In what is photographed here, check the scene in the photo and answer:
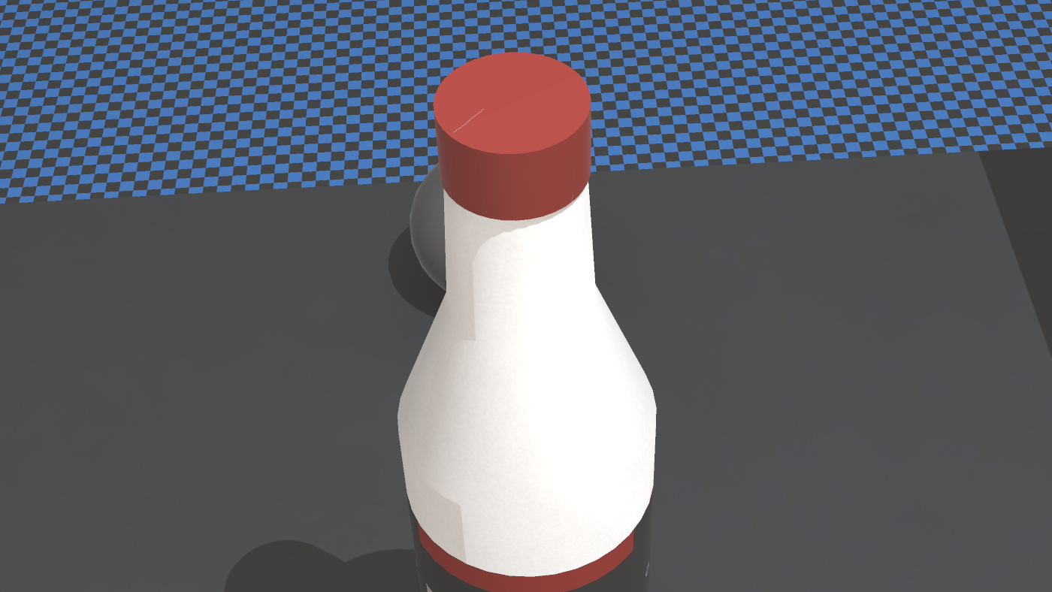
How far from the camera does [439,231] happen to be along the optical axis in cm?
55.4

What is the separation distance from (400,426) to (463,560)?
0.113 ft

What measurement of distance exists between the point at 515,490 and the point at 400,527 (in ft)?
0.58

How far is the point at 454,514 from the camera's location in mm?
363

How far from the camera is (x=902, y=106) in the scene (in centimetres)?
178.9

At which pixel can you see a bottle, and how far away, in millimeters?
[524,357], 337 millimeters

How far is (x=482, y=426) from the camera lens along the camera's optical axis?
347 millimetres

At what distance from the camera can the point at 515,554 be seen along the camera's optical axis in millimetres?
366

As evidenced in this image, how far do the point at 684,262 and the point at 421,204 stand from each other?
10.4cm

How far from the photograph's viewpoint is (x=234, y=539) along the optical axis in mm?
522

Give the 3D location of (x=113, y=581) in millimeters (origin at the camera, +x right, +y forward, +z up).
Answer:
(-130, 512, -90)

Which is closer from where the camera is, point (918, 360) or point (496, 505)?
point (496, 505)

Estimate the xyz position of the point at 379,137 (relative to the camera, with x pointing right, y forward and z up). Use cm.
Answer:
(-16.1, 178.0, 17.3)

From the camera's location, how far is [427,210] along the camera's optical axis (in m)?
0.56

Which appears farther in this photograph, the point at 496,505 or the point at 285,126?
the point at 285,126

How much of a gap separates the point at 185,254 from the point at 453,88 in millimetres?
322

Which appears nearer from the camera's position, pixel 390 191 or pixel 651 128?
pixel 390 191

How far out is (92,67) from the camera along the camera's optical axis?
1.88 metres
